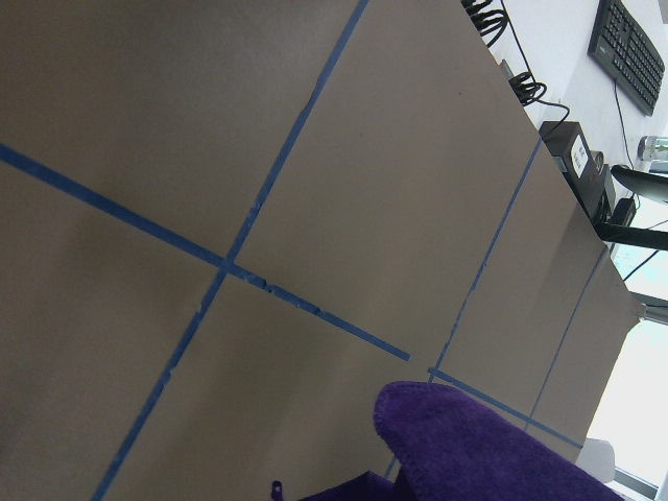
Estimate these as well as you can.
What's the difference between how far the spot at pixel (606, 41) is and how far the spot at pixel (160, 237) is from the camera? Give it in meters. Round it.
0.65 metres
